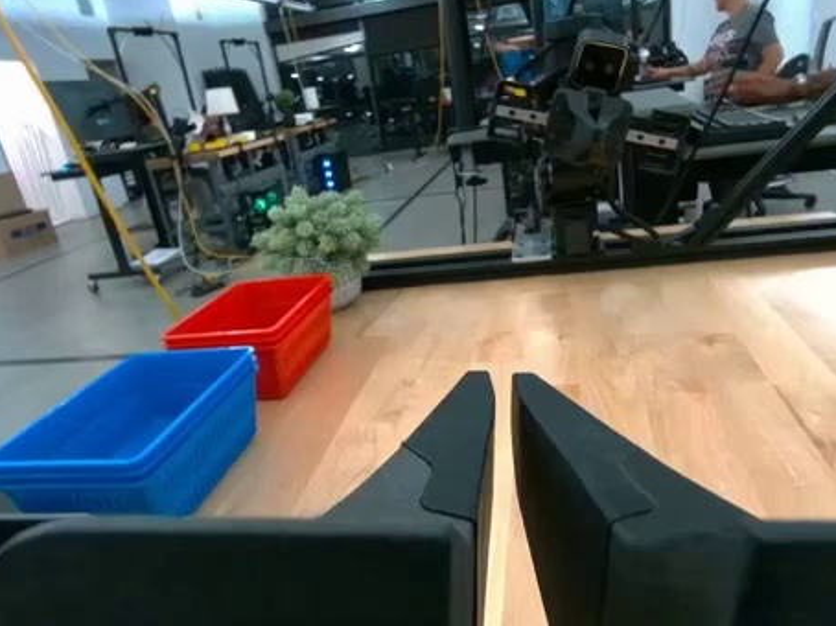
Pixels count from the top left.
**Determine the left-right offset of the blue basket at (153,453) from the fingertips. In centimeters, please. Leave out the unit. Positive means left.**
18.0

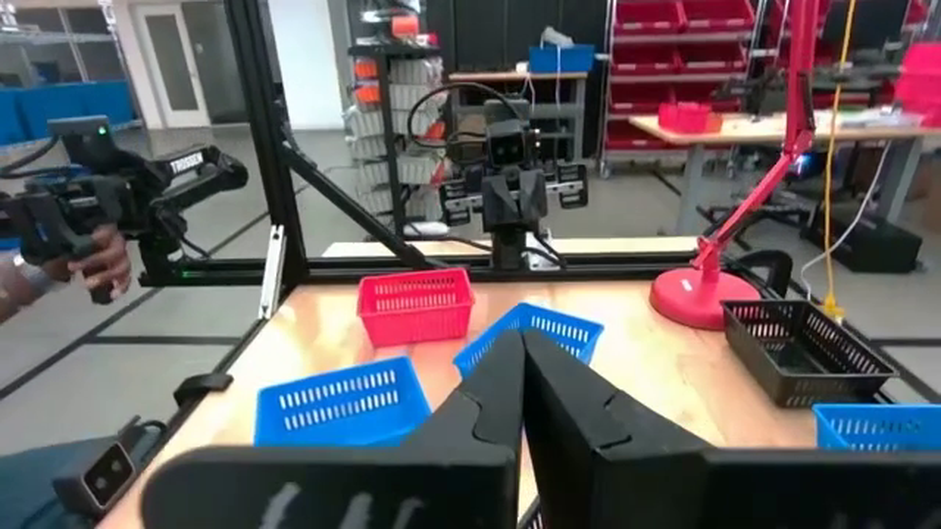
**Determine the left-right offset of the blue basket at (355,406) from the fingertips. In centimeters, please. Leave out the unit. Positive means left.**
13.5

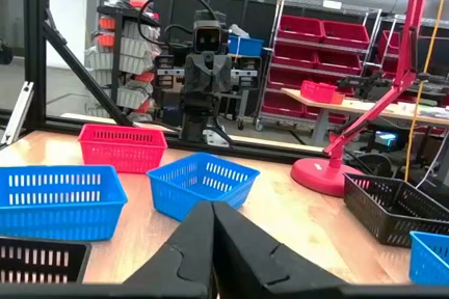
**Determine the left-right offset of the black basket at (398,216) from the fingertips. In centimeters, please. Leave out the unit. Use signs: + is left.**
-27.8

